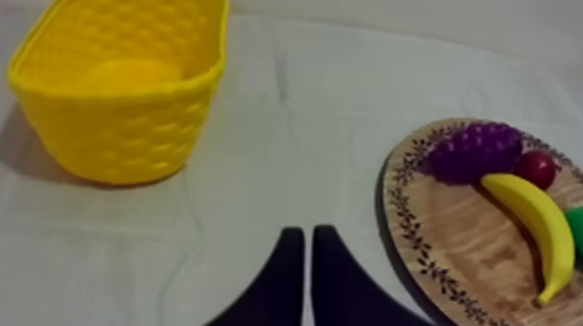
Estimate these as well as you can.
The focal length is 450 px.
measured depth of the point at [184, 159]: 40.8 cm.
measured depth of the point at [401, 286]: 36.6 cm.
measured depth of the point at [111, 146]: 34.6 cm.
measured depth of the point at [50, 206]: 36.6 cm.
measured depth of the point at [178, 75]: 52.0 cm.
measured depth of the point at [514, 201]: 42.6 cm.
